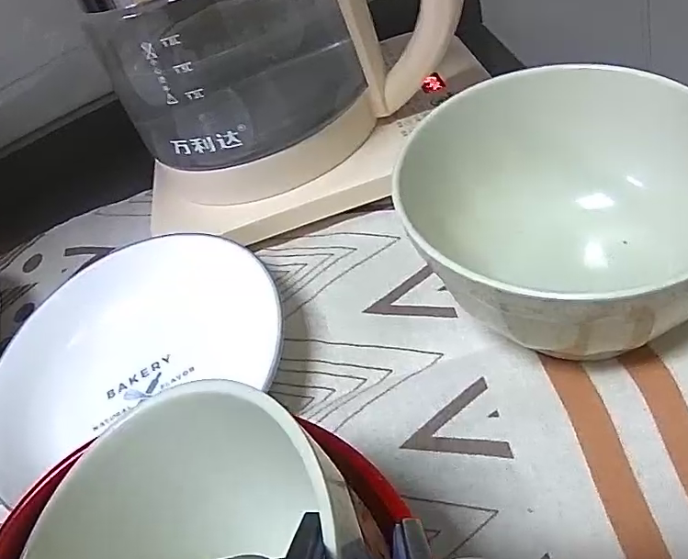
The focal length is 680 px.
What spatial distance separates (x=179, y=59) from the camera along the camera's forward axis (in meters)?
0.31

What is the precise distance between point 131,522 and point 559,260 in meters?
0.22

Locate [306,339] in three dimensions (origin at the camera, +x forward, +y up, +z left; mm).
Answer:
(327, -28, 18)

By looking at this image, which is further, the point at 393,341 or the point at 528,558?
the point at 393,341

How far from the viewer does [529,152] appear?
1.046 feet

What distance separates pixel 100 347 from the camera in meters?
0.36

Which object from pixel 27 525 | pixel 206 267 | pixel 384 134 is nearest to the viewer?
pixel 27 525

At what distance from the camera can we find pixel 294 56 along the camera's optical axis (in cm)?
32.7

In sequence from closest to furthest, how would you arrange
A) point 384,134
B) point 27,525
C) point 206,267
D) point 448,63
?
point 27,525
point 206,267
point 384,134
point 448,63

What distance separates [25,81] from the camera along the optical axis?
0.48m

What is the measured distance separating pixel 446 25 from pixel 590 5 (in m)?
0.28

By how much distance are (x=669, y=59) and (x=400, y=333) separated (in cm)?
46.6

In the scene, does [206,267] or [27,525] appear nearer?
[27,525]

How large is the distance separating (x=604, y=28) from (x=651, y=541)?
0.48m

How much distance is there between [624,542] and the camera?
0.22 meters

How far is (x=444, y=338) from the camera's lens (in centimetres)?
30.6

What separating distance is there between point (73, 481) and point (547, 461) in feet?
0.57

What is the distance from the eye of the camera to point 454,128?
30.6 centimetres

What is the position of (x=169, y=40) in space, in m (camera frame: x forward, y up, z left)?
(0.303, 0.115, 0.082)

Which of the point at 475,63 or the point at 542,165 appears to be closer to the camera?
the point at 542,165

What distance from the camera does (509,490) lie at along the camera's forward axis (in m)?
0.25

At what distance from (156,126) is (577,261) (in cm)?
22.4

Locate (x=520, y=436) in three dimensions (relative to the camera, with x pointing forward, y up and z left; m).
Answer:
(0.259, -0.061, -0.070)
